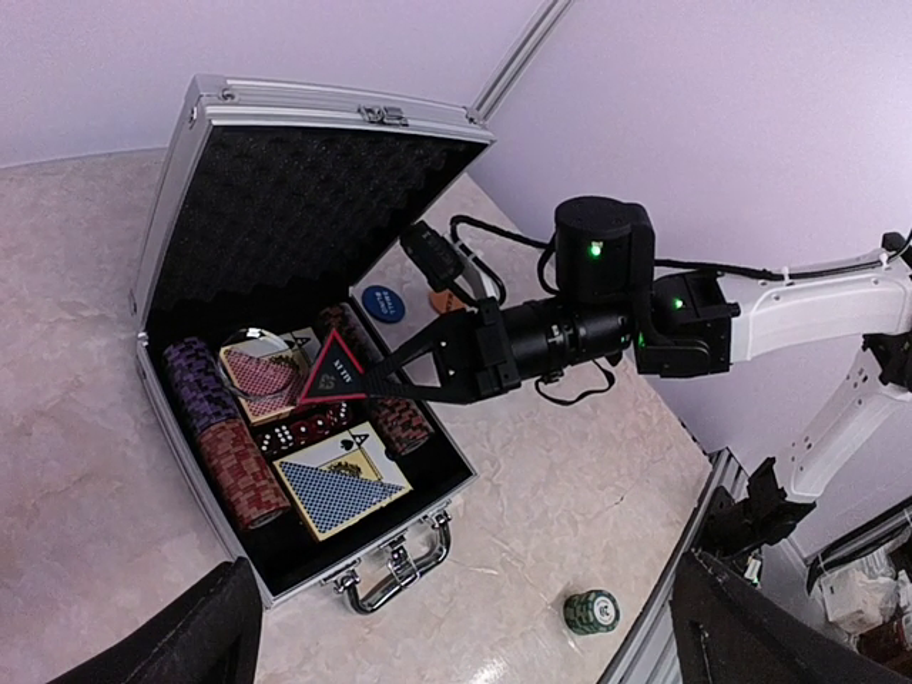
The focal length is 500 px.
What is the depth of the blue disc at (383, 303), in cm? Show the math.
True size ≈ 4.7 cm
Edge pixels: (363, 297), (404, 311)
Size in pixels = √((404 - 363)² + (311 - 297)²) = 43 px
Distance from the camera = focal length × true size / size in pixels = 500 × 4.7 / 43 = 54.7 cm
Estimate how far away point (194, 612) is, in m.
0.07
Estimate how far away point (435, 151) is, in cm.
31.8
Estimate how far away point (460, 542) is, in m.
0.40
